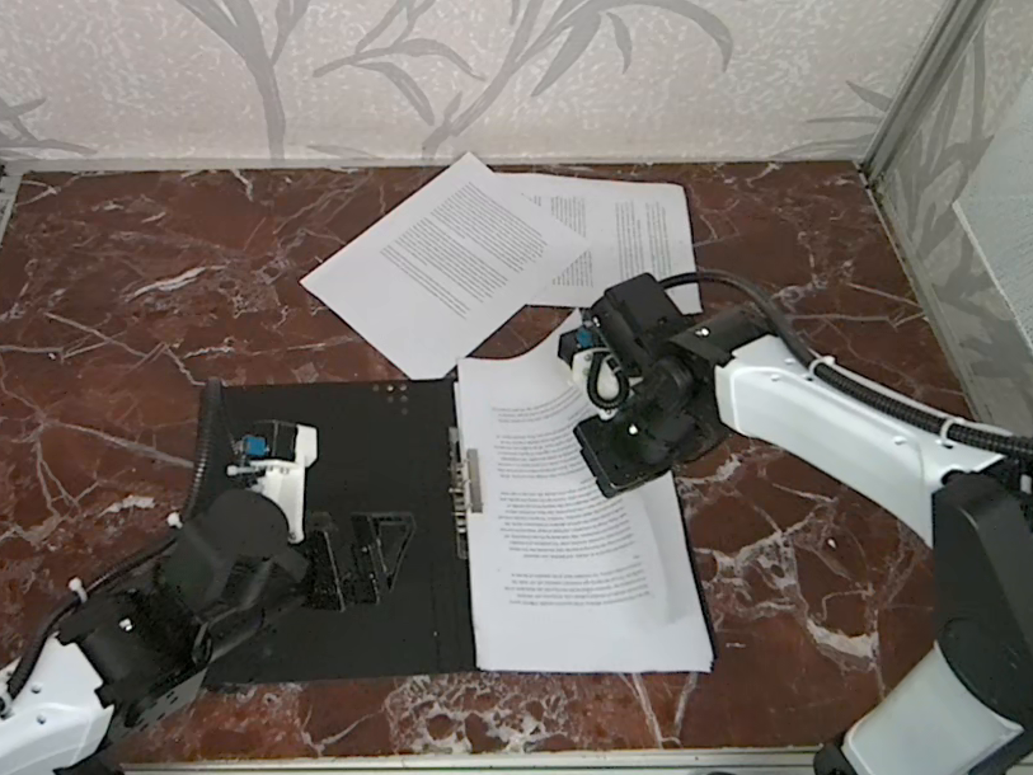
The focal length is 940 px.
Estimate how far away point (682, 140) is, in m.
1.27
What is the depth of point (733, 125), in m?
1.25
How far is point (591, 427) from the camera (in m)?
0.82
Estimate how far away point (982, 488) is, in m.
0.48
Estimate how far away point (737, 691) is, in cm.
83.1
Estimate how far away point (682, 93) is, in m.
1.20
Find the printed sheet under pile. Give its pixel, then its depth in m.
(444, 275), 1.124 m
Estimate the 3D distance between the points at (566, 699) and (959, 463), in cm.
45.8
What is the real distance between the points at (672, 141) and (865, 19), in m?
0.27
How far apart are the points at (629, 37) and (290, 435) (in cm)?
67.4
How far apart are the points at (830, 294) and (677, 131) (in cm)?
28.8
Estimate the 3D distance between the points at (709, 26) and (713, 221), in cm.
24.2
